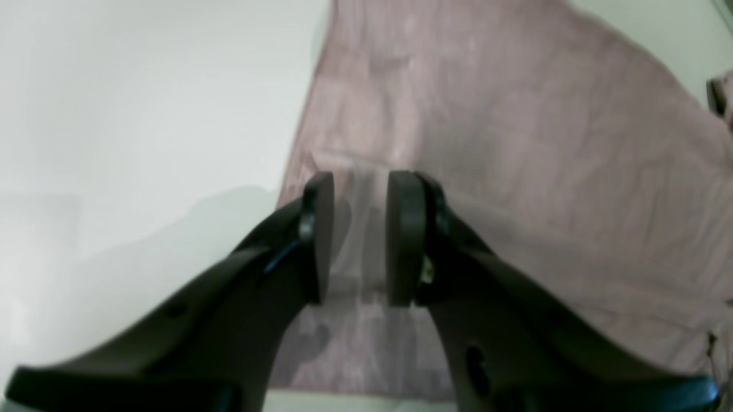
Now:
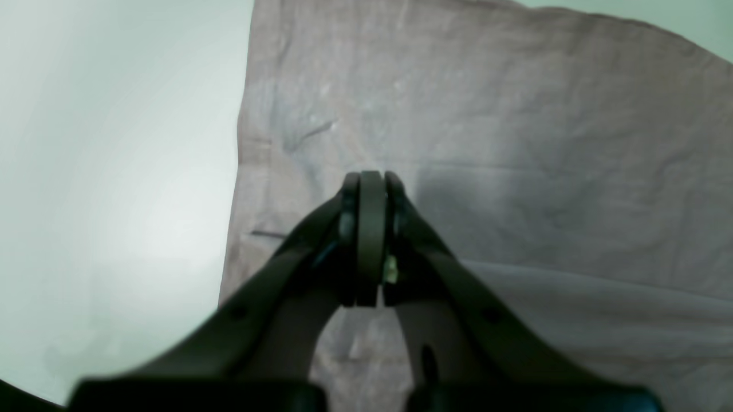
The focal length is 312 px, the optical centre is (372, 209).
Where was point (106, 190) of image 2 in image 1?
out of view
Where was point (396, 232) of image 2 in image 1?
on the gripper
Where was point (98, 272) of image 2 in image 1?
out of view
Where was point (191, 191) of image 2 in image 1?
out of view
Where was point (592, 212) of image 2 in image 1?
out of view
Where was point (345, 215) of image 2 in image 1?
on the gripper
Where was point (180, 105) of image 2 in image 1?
out of view
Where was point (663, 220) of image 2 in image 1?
out of view
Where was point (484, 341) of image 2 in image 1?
on the gripper
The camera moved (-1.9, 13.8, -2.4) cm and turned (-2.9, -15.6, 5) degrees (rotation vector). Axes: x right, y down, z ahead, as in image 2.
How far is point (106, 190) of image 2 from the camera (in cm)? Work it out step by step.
In image 1: out of view, so can't triangulate
Depth by eye ≈ 16.8 cm
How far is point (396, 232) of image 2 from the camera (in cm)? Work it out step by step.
In image 1: it moves with the camera, so can't triangulate
Depth by eye ≈ 9.5 cm
